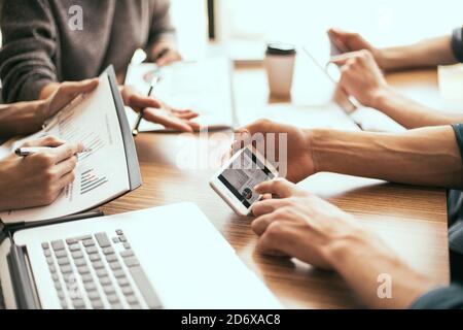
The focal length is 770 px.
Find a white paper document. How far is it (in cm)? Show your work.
Pixel: (188, 90)
Edges: (126, 83), (233, 95)
Span in the image = √((233 - 126)² + (95 - 83)²) = 108 px
True span ≈ 21.5 cm
Distance = focal length · true span / span in the image = 770 · 21.5 / 108 = 153.3 cm
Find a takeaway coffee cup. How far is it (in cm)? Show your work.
Pixel: (280, 68)
Edges: (280, 43), (280, 96)
Span in the image = 96 - 43 = 53 px
True span ≈ 10.5 cm
Distance = focal length · true span / span in the image = 770 · 10.5 / 53 = 152.5 cm
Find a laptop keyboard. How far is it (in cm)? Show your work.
Pixel: (99, 273)
Edges: (43, 252), (156, 294)
Span in the image = √((156 - 43)² + (294 - 252)²) = 121 px
True span ≈ 15.2 cm
Distance = focal length · true span / span in the image = 770 · 15.2 / 121 = 96.7 cm
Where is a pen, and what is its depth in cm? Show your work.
Pixel: (38, 150)
Edges: (14, 151), (91, 150)
Span in the image = √((91 - 14)² + (151 - 150)²) = 77 px
True span ≈ 11.0 cm
Distance = focal length · true span / span in the image = 770 · 11.0 / 77 = 110.0 cm
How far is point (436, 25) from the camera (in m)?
2.022
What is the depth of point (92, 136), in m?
1.203
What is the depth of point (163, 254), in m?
1.011
